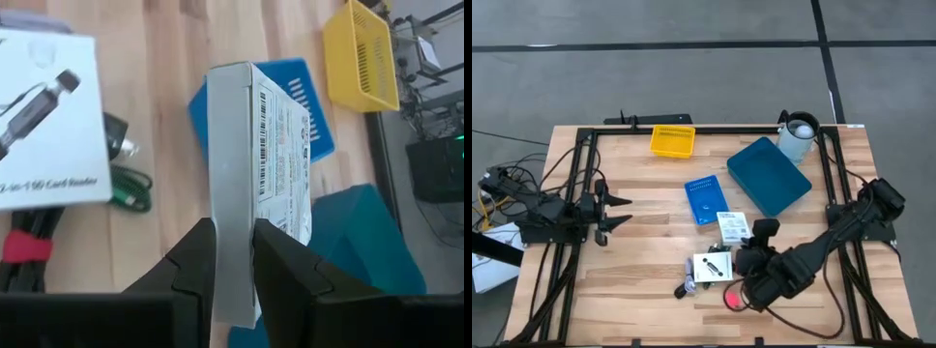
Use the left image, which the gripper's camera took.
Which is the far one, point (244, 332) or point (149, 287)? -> Between point (244, 332) and point (149, 287), the object deeper in the scene is point (244, 332).
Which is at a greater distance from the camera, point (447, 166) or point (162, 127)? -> For point (447, 166) versus point (162, 127), the deeper object is point (447, 166).
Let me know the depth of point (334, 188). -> Point (334, 188) has a depth from the camera of 46.3 cm.
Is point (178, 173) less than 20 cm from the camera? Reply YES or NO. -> NO
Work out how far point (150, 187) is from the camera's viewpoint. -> Point (150, 187) sits 26.8 cm from the camera.
